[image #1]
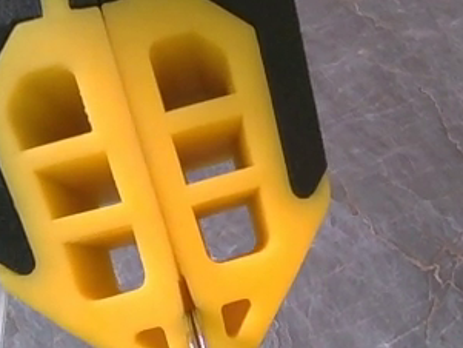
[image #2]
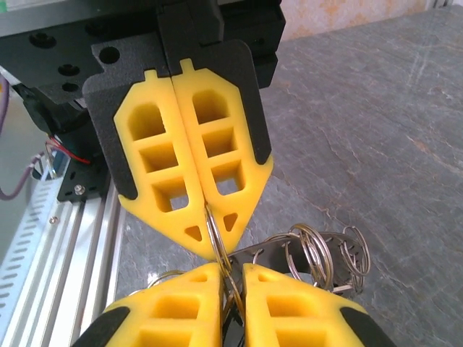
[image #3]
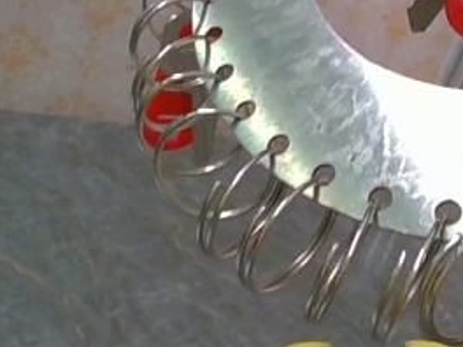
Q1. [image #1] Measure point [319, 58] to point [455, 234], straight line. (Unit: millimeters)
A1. 184 mm

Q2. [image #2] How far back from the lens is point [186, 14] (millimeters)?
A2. 88 mm

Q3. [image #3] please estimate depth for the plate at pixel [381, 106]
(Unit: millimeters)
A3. 117 mm

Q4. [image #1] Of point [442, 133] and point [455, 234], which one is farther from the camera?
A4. Point [442, 133]

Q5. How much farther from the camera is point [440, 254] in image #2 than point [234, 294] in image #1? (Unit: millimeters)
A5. 177 mm

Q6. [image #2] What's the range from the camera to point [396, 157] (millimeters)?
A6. 359 mm

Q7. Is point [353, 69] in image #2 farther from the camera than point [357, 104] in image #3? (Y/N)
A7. Y

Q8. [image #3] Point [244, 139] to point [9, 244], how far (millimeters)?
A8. 426 mm

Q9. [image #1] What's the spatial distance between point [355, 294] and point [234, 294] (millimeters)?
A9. 238 mm

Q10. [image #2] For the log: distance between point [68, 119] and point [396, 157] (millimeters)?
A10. 427 mm

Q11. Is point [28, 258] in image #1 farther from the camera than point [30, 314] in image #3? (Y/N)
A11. N

